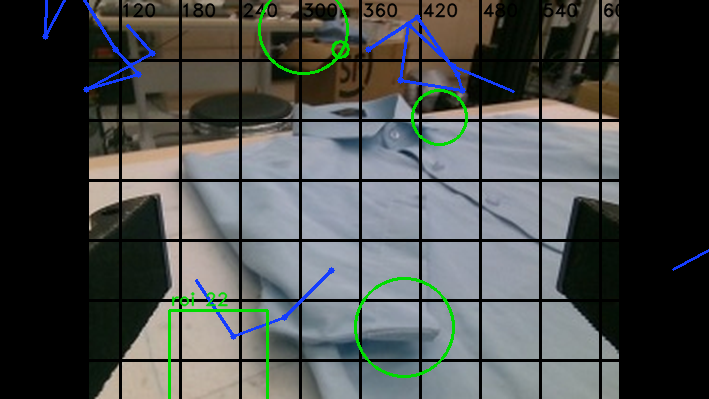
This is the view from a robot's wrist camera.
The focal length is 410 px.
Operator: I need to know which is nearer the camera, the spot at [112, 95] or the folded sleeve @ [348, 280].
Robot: the folded sleeve @ [348, 280]
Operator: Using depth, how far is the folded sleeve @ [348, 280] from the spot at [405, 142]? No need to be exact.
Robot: roughly 25 cm
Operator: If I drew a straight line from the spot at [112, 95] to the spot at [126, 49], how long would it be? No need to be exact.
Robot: roughly 29 cm
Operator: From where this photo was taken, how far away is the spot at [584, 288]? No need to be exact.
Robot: roughly 9 cm
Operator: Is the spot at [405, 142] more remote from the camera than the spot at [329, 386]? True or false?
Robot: true
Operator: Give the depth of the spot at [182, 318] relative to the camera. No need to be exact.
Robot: roughly 21 cm
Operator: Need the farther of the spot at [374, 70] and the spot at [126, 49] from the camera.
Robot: the spot at [126, 49]
